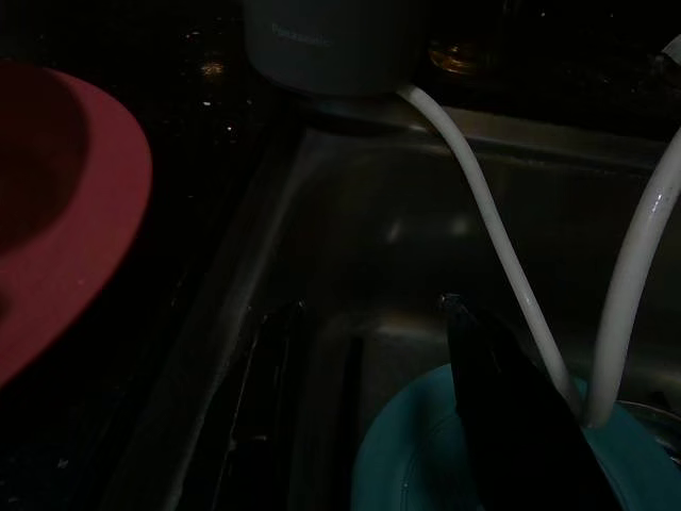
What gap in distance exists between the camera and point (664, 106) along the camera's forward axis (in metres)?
0.279

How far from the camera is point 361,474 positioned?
0.822 ft

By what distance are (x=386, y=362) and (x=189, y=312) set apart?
0.215 m

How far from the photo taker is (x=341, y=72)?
24.6 cm

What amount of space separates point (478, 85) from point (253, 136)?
0.506 feet

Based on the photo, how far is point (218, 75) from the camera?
25.5 centimetres

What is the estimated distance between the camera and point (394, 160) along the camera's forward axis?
26.6 cm

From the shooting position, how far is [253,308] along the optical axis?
0.185 metres

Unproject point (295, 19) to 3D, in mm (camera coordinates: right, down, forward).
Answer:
(-25, -122, 230)

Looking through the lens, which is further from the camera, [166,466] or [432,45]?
[432,45]

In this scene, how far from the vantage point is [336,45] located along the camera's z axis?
235 millimetres

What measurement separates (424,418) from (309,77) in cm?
22.0

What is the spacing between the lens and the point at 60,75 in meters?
0.180

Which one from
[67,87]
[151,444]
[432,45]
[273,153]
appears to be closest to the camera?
[151,444]

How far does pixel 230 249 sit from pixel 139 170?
0.154 feet

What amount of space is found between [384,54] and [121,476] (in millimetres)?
231

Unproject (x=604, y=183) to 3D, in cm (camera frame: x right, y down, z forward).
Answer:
(16.2, -3.9, 26.2)

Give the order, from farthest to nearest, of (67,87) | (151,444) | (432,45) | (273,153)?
1. (432,45)
2. (273,153)
3. (67,87)
4. (151,444)

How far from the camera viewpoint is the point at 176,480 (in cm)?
12.7

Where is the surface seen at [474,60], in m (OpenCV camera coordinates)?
(0.088, -0.124, 0.285)

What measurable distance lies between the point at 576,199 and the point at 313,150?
16.7 centimetres

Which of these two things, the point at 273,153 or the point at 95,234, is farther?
the point at 273,153
